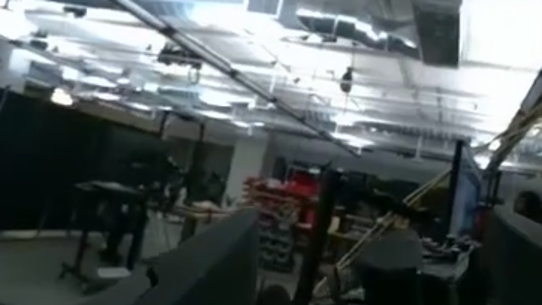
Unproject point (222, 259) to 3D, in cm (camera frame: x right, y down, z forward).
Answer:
(-0.8, 1.7, 8.1)

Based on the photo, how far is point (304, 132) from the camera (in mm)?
4826

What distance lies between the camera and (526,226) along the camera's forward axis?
8.9 centimetres

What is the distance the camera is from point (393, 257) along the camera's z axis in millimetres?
412

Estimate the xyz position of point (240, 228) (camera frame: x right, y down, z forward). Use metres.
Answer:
(-0.005, 0.014, 0.093)

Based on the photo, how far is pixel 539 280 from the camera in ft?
0.255

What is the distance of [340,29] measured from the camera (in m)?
3.588

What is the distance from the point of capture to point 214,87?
4.984 m

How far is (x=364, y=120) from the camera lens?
469.3 centimetres

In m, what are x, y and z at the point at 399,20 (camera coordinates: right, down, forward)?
(0.990, -1.024, 3.636)

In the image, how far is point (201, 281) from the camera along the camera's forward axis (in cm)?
7.2

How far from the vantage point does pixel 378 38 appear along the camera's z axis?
3566 mm
